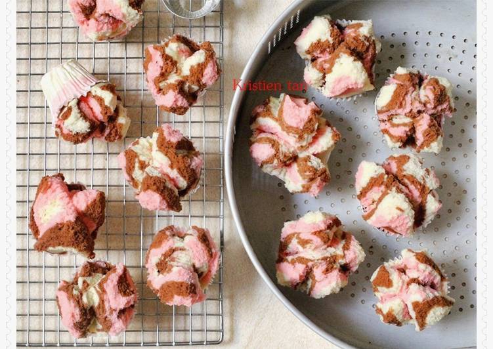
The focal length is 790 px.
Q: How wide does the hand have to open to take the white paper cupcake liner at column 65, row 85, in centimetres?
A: Looks like 4.0 centimetres.
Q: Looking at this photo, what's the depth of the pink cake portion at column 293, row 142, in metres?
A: 0.630 metres from the camera.
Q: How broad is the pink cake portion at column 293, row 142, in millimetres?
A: Roughly 67 millimetres.
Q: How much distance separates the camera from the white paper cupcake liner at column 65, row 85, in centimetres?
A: The camera is 62.9 centimetres from the white paper cupcake liner at column 65, row 85.
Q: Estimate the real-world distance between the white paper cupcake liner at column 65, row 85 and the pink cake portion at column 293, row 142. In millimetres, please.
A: About 187 millimetres, straight-line.
